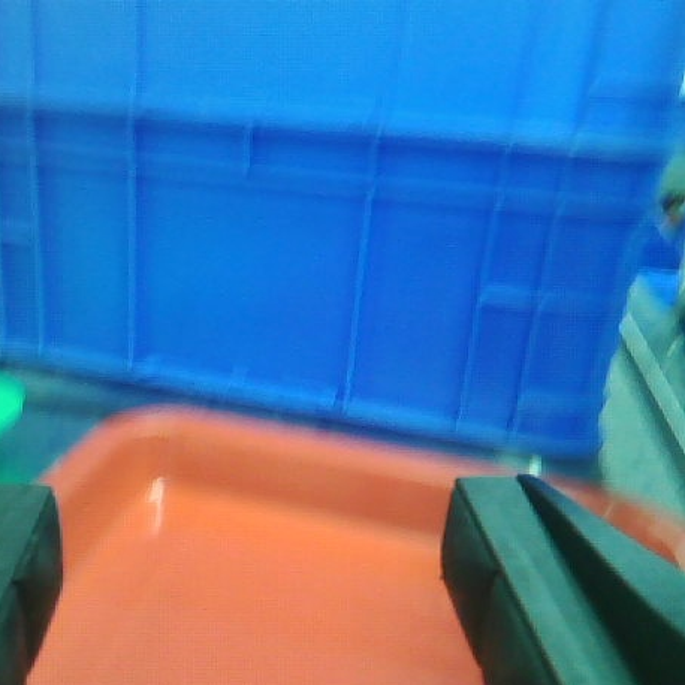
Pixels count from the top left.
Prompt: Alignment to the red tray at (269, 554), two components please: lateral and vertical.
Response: 0.7 cm right / 12.6 cm down

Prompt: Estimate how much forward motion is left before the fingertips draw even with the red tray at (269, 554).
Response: 15.5 cm

